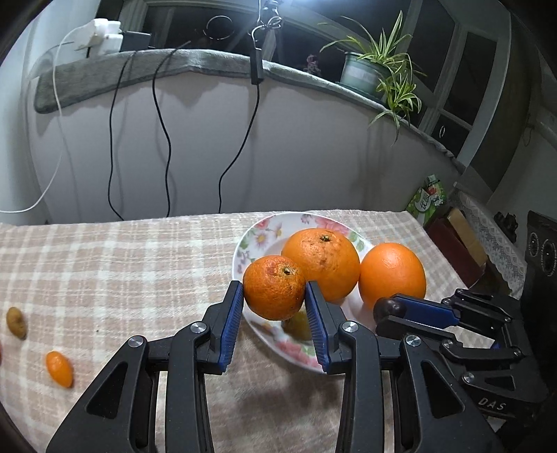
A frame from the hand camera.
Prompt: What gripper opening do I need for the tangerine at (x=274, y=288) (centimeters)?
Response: 3.3 cm

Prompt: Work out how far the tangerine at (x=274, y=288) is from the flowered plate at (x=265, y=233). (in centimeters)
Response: 10.9 cm

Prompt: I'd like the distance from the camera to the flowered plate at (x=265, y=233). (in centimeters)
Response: 21.2 cm

